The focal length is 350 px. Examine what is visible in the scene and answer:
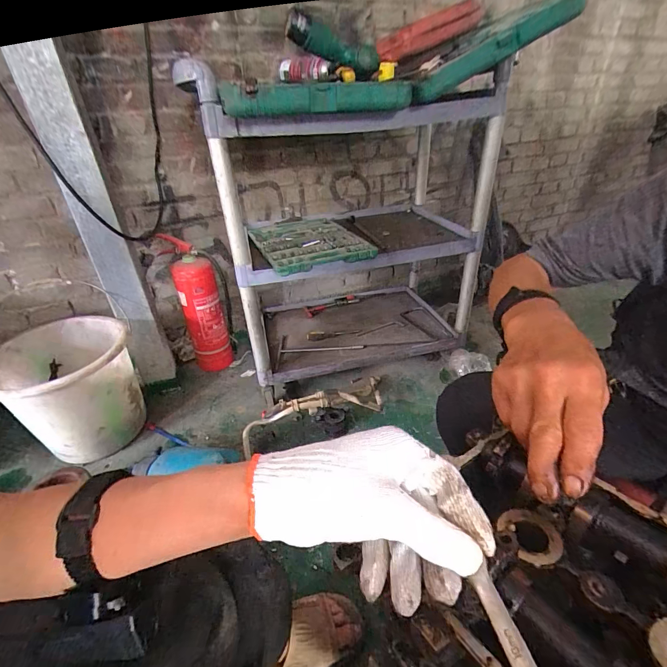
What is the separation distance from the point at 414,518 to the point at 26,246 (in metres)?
1.248

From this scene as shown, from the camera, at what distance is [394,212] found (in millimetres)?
1231

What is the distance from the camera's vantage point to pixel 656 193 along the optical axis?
39.2cm

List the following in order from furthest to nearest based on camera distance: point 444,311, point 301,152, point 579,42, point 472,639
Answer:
point 579,42, point 444,311, point 301,152, point 472,639

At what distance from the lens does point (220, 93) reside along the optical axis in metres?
0.624

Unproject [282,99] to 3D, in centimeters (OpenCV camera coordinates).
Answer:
(-8.8, -40.4, 60.6)

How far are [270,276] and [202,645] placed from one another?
2.215ft

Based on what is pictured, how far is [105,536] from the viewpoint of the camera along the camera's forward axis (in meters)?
0.227

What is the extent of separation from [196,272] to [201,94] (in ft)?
1.669

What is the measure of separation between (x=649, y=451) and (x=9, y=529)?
754 mm

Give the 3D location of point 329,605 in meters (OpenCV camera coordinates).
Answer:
(-0.007, 0.477, 0.616)

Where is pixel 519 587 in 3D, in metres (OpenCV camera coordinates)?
(0.106, 0.144, 0.199)

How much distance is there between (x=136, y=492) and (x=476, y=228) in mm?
1020

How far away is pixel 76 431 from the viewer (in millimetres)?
889

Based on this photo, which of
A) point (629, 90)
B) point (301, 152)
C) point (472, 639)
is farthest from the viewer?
point (629, 90)

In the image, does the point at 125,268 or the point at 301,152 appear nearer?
the point at 125,268

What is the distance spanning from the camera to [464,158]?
5.227 ft

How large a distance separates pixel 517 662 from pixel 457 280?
1.695 metres

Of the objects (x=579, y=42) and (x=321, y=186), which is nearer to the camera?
(x=321, y=186)

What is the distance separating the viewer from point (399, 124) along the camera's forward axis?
0.809 metres

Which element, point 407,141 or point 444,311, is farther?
point 444,311

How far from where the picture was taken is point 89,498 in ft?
0.795

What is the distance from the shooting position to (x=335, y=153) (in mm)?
1174
